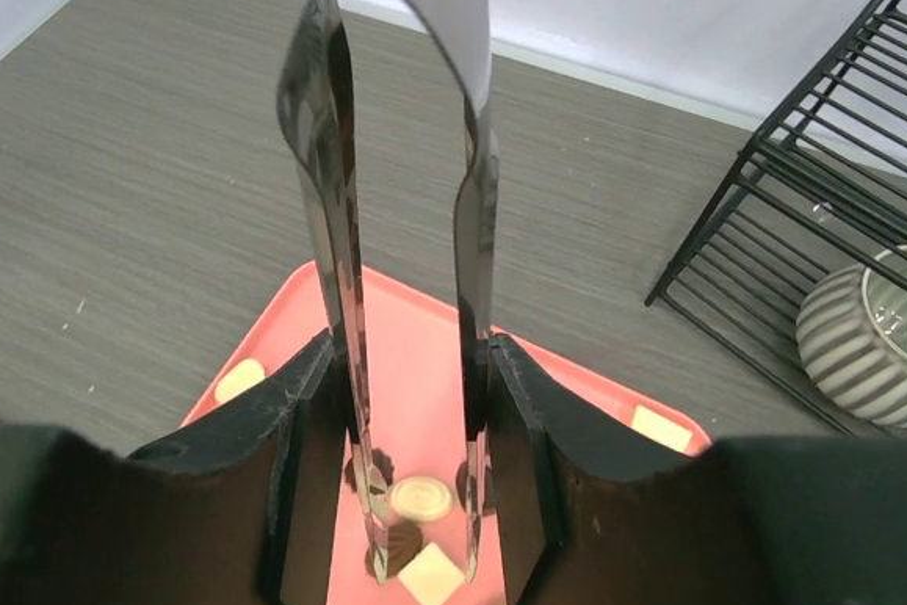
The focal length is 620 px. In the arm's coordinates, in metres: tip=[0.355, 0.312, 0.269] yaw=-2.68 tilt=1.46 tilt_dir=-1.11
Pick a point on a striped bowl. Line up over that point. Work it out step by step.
Striped bowl: at (859, 326)
Where the gripper would land: (431, 538)
Offset right in the picture ≈ 0.235 m
Offset up in the picture ≈ 0.093 m
Picture right, in the arm's axes = (cos(yaw), sin(yaw)) = (cos(-2.68), sin(-2.68)) = (-0.895, -0.445)
Picture up, in the arm's axes = (-sin(yaw), cos(yaw)) = (0.445, -0.895)
Move = offset right × picture right + offset up × picture up = 0.235 × (-0.895, -0.445) + 0.093 × (0.445, -0.895) = (-0.169, -0.188) m
Goal = tip + move = (0.355, 0.312) + (-0.169, -0.188) = (0.186, 0.124) m
Distance to move = √((-0.169)² + (-0.188)²) = 0.253 m
Lined up to begin with (within 0.02 m)? 0.253 ≥ 0.02, so no
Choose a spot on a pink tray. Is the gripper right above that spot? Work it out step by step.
Pink tray: at (414, 386)
Where the gripper would land: (431, 538)
Offset right in the picture ≈ -0.012 m
Offset up in the picture ≈ 0.093 m
Picture right, in the arm's axes = (cos(yaw), sin(yaw)) = (cos(-2.68), sin(-2.68)) = (-0.895, -0.445)
Picture up, in the arm's axes = (-sin(yaw), cos(yaw)) = (0.445, -0.895)
Move = offset right × picture right + offset up × picture up = -0.012 × (-0.895, -0.445) + 0.093 × (0.445, -0.895) = (0.052, -0.078) m
Goal = tip + move = (0.355, 0.312) + (0.052, -0.078) = (0.407, 0.234) m
Distance to move = √(0.052² + (-0.078)²) = 0.094 m
Lined up (within 0.02 m)? 0.094 ≥ 0.02, so no
